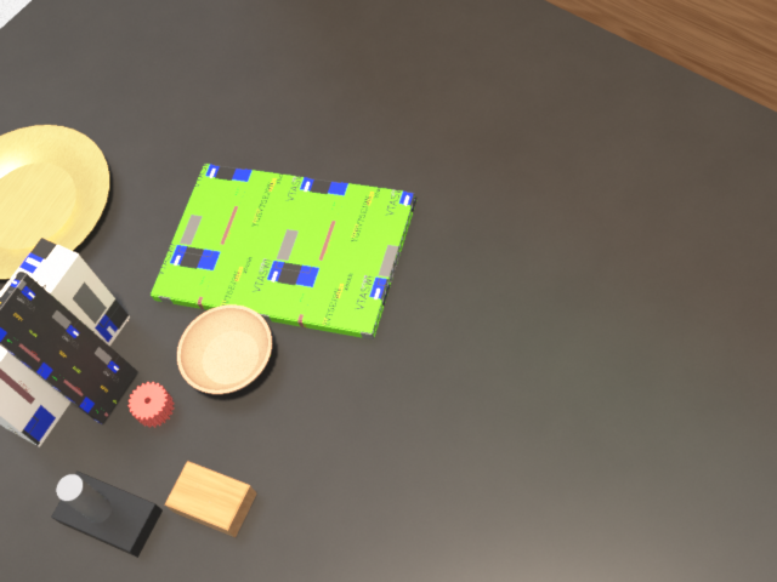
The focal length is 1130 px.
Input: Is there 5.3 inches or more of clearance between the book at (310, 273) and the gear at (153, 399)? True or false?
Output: false
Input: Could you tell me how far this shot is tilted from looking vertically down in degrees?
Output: 30
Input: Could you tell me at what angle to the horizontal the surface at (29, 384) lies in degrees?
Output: 90
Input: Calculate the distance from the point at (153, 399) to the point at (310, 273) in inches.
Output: 6.9
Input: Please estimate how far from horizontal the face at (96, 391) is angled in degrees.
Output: 74
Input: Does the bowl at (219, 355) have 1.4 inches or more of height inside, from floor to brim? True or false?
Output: false
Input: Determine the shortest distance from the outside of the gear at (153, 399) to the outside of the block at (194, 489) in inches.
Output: 2.1
